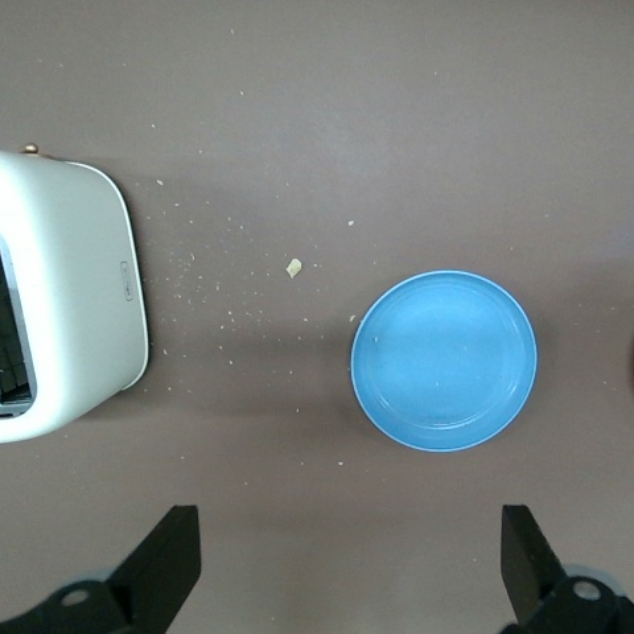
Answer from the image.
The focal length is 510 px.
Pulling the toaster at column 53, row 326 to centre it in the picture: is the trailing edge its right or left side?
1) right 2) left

2

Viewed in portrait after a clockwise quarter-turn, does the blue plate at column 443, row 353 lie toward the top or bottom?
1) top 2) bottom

2

